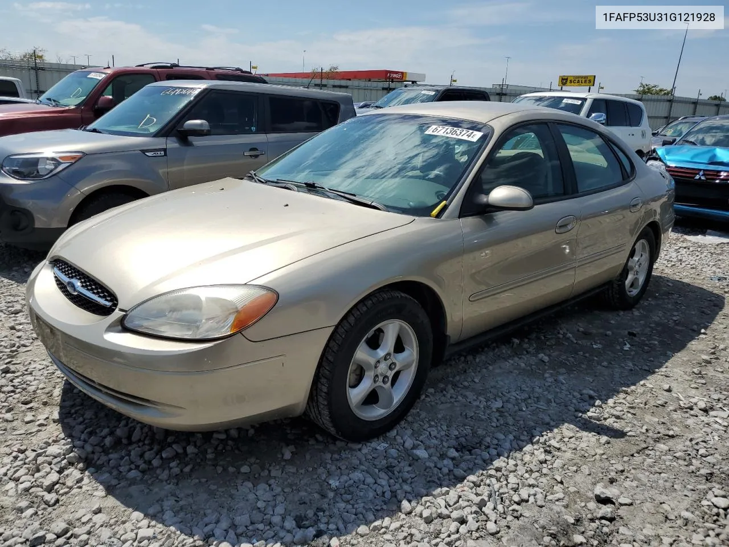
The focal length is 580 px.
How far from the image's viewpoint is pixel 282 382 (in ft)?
7.99

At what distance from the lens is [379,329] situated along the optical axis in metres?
2.81

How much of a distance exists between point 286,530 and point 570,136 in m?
3.16

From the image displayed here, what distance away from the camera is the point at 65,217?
197 inches

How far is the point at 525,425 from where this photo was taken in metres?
3.12

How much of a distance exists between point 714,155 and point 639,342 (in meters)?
5.31

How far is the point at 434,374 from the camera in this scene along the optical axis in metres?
3.61

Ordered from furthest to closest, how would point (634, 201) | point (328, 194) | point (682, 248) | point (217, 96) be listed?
1. point (682, 248)
2. point (217, 96)
3. point (634, 201)
4. point (328, 194)

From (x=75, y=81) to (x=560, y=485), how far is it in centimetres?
832

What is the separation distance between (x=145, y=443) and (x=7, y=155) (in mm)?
3579

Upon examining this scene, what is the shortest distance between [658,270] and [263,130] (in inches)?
180

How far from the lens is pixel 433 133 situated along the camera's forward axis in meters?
3.54

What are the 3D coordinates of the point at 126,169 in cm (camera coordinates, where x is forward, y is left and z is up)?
(532, 217, 95)

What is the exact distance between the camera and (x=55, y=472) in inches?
99.4

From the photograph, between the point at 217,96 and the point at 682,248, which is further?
the point at 682,248

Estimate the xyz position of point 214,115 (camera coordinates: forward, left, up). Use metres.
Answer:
(6.15, 1.57, 1.66)

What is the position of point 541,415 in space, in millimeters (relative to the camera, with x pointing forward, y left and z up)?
(3246, -985, -786)

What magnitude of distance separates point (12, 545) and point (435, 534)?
1.59 m

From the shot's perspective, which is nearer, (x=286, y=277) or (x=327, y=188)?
(x=286, y=277)

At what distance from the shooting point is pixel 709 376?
3.88 m

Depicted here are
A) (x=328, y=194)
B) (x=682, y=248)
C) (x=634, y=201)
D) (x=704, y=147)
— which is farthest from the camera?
(x=704, y=147)

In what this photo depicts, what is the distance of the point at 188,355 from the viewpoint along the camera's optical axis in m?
2.24

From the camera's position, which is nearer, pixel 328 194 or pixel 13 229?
pixel 328 194
